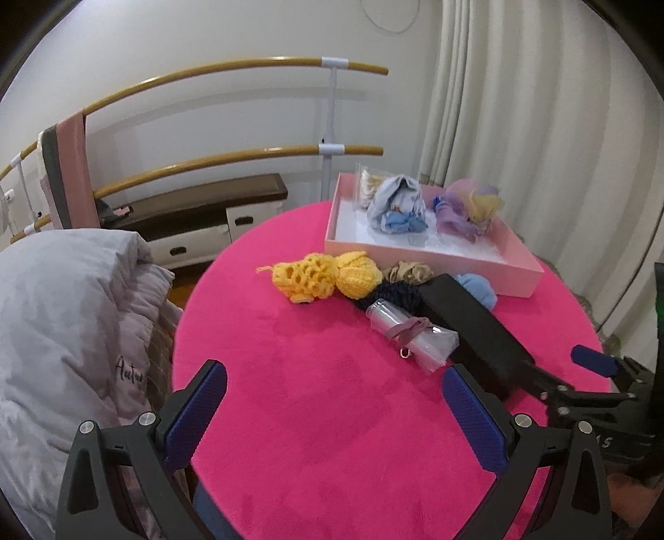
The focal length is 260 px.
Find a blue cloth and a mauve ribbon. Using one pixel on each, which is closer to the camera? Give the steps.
Blue cloth: pixel (478, 285), depth: about 26.5 cm
Mauve ribbon: pixel (406, 330), depth: about 22.5 cm
Comparison: 22.5 < 26.5
Closer: mauve ribbon
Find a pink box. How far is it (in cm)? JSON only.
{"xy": [515, 272], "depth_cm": 27.4}
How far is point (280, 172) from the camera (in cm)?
151.7
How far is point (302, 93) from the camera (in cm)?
118.4
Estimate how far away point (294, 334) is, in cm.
26.1
